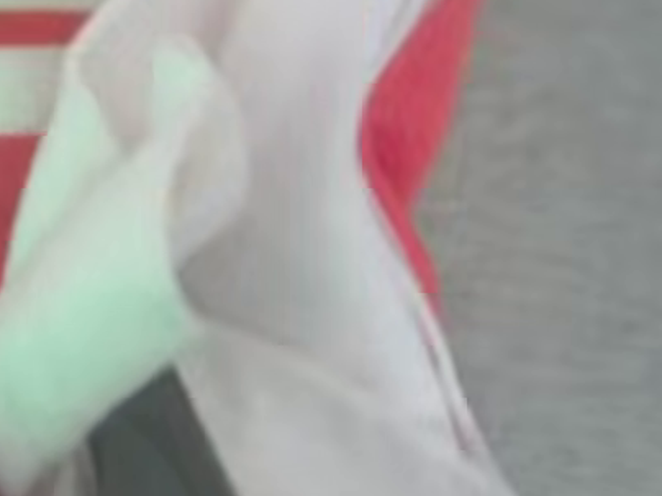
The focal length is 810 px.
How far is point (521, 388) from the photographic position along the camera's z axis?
0.482 feet

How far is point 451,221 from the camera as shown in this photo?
0.450 feet

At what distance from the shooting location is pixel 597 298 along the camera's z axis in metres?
0.146

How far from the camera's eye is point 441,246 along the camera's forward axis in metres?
0.138

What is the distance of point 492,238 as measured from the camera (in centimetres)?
14.0

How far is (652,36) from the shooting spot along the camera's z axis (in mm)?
138

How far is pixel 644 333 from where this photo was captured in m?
0.150

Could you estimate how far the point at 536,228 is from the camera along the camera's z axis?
5.55 inches
